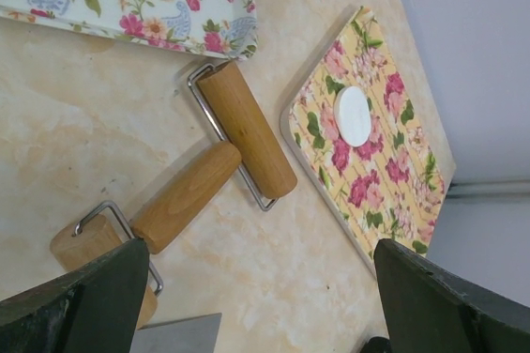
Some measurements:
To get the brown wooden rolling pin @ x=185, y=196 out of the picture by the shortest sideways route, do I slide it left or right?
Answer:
Left
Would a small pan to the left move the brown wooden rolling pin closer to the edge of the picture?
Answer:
No
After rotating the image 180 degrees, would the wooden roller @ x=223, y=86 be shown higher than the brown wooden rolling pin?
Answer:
No
